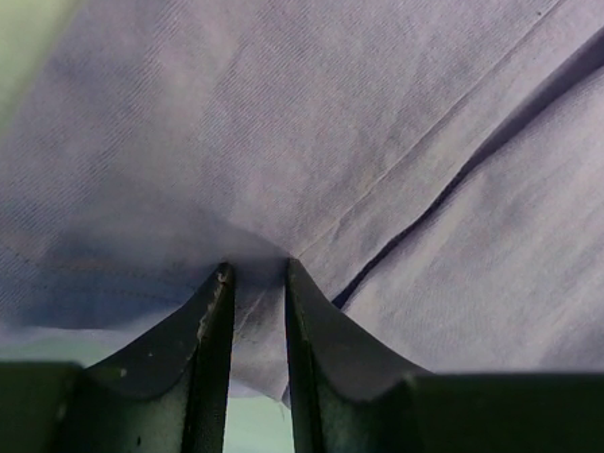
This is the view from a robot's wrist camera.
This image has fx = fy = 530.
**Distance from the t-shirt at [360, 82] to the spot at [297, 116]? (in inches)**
In the real scene, the spot at [297, 116] and the t-shirt at [360, 82] are separated by 0.6 in, point to point.

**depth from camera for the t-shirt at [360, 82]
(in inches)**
In camera coordinates, the t-shirt at [360, 82] has a depth of 4.8 in.

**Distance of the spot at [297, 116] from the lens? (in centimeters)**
Seen from the camera, the spot at [297, 116] lies at a depth of 12.4 cm.

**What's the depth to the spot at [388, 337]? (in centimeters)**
The camera sees the spot at [388, 337] at a depth of 18.4 cm.

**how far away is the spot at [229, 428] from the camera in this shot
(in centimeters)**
The camera sees the spot at [229, 428] at a depth of 19.7 cm.

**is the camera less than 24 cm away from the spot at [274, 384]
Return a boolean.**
true

